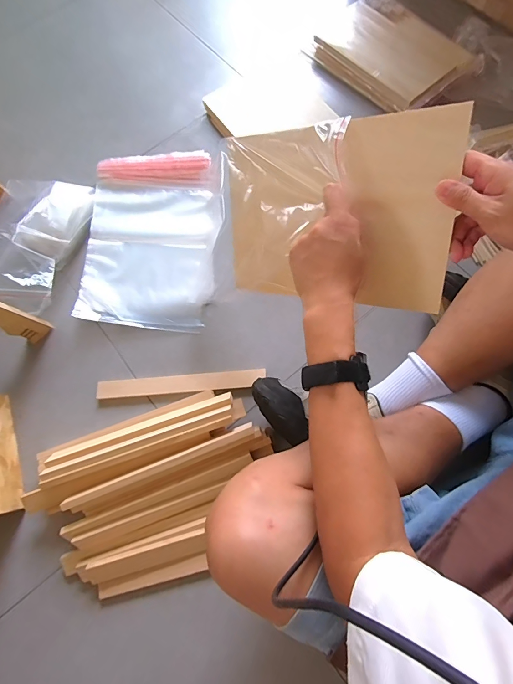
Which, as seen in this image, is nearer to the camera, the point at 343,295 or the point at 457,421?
the point at 343,295

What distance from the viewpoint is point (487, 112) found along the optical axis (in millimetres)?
692

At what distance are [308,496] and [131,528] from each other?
13.05 inches

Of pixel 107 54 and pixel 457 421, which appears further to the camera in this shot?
pixel 107 54

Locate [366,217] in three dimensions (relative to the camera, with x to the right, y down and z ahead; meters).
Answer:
(0.132, -0.148, 0.390)

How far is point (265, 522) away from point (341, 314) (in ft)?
0.710

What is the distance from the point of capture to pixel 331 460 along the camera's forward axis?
11.58 inches

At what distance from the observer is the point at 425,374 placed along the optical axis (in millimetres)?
463

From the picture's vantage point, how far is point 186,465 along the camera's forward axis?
1.744ft

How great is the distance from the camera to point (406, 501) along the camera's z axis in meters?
0.355

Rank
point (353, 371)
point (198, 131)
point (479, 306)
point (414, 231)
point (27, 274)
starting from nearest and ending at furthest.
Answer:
point (353, 371), point (414, 231), point (479, 306), point (27, 274), point (198, 131)

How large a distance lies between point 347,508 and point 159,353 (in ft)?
1.482

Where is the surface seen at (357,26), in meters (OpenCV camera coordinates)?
(0.243, -0.745, 0.776)

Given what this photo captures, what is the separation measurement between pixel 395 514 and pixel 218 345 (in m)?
0.414

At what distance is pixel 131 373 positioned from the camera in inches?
24.55

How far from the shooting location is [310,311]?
35.4cm

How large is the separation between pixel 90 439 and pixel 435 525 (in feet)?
1.660

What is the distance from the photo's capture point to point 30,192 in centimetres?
76.2

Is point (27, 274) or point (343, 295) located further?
point (27, 274)

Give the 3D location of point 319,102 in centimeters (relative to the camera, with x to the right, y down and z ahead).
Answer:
(14.5, -54.0, 74.9)

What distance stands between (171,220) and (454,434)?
63.3 centimetres

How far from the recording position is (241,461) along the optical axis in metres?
0.521

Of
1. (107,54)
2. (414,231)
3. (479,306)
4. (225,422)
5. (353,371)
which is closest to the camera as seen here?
(353,371)
